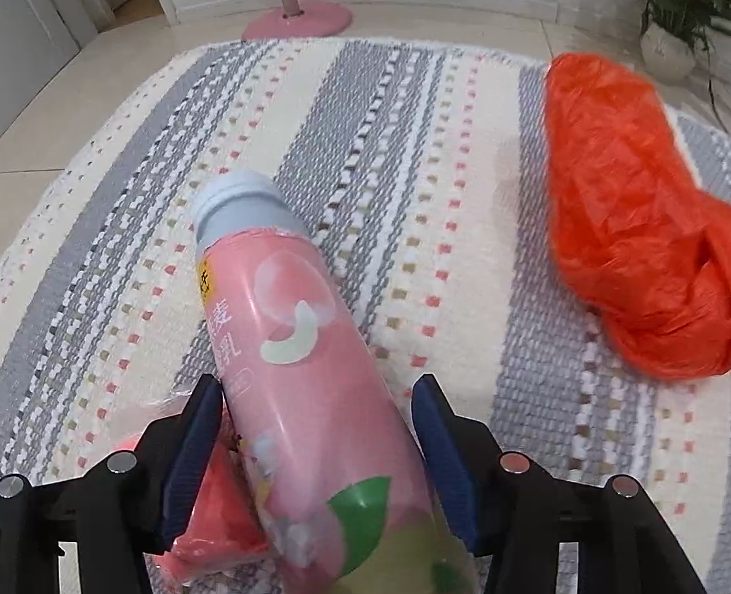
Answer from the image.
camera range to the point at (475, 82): 0.220 metres
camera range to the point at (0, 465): 0.131 metres
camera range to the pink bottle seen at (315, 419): 0.095 metres
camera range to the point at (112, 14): 1.639 metres
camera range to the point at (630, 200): 0.116 metres
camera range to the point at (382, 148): 0.200 metres
